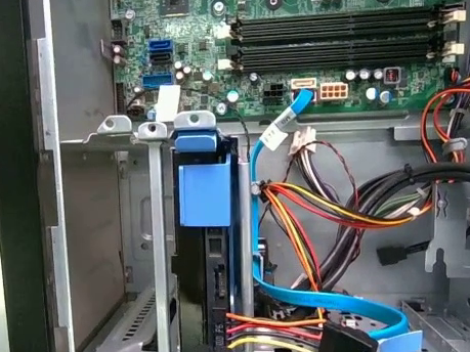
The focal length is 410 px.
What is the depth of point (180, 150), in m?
0.167
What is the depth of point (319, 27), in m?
0.283
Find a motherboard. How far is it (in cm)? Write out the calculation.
Position in the image: (244, 31)
Edges: (112, 38), (457, 38)
Span in pixels = 457 - 112 = 345 px
True span ~ 23.8 cm
Depth = focal length * true span / span in pixels = 410 * 23.8 / 345 = 28.3 cm
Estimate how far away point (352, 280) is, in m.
0.322
